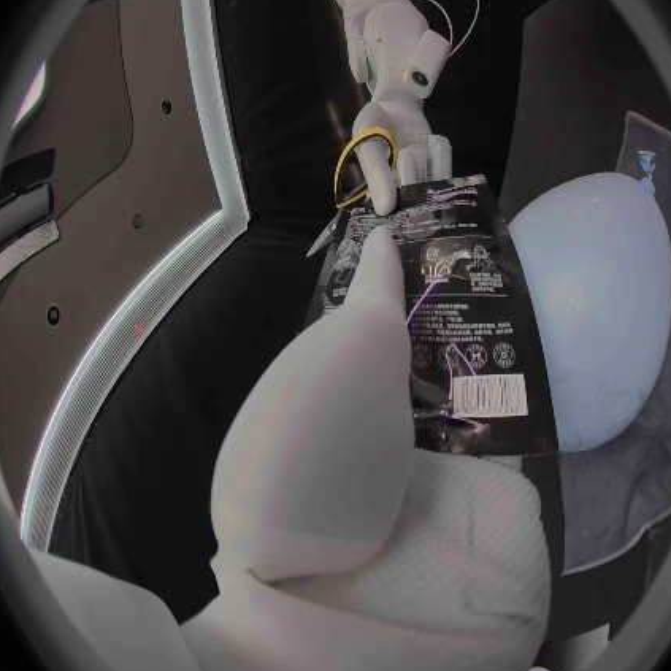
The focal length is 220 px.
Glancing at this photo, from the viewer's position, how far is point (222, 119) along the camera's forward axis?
42.24 inches

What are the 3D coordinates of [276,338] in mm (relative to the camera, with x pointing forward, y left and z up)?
(906, 252, -11)

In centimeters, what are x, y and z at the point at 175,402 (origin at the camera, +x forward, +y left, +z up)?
(77.8, 69.5, -23.4)

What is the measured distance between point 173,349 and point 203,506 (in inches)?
27.23

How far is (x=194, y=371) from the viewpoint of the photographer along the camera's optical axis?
860 millimetres

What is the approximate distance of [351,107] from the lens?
87.6 centimetres

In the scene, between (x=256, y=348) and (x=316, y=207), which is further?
(x=316, y=207)

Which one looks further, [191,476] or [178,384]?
[178,384]

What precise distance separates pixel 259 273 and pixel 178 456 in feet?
2.833

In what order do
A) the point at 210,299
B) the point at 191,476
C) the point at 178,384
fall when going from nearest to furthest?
the point at 191,476 → the point at 178,384 → the point at 210,299

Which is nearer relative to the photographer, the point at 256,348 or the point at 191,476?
the point at 191,476

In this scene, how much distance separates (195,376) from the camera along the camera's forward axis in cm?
84.4

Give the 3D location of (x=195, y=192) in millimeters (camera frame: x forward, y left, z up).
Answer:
(1124, 923, 727)

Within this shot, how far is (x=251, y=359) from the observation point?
861 mm

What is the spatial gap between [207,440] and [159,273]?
36.44 inches

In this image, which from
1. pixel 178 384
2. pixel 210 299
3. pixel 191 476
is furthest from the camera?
pixel 210 299

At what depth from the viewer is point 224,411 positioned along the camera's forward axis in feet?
2.426

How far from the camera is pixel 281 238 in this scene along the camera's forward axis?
140.0cm

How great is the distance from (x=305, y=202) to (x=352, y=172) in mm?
412

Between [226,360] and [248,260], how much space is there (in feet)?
2.103

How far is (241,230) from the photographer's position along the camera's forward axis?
1537mm

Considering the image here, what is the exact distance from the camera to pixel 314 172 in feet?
3.853

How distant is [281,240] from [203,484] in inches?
47.78
